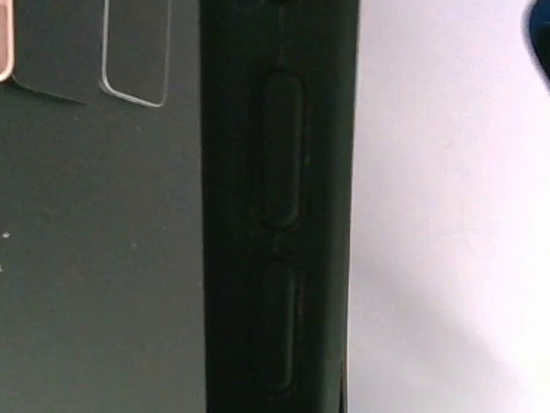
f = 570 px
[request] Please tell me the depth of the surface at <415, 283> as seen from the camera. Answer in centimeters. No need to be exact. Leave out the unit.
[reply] 75
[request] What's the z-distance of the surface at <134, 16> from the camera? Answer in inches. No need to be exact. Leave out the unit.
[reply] 16
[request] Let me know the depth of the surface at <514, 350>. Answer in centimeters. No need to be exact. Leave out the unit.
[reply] 71
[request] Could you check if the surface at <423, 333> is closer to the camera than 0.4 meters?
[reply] no
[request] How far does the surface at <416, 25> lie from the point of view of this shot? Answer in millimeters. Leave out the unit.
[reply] 767
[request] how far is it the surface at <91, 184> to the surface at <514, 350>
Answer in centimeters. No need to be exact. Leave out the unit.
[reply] 58
